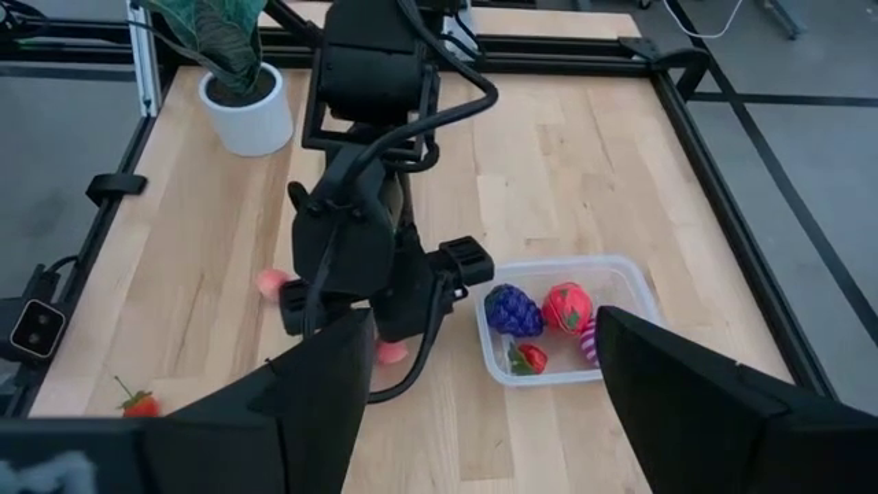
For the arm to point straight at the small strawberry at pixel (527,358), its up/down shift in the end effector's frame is 18.7 centimeters down.
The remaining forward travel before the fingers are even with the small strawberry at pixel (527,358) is 25.7 centimeters.
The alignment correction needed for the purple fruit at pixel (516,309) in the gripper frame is 6.1 centimeters to the right and 14.7 centimeters down.
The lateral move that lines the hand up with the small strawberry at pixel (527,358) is 7.0 centimeters to the right.
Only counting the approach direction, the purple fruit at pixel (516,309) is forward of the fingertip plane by 28.0 centimeters.
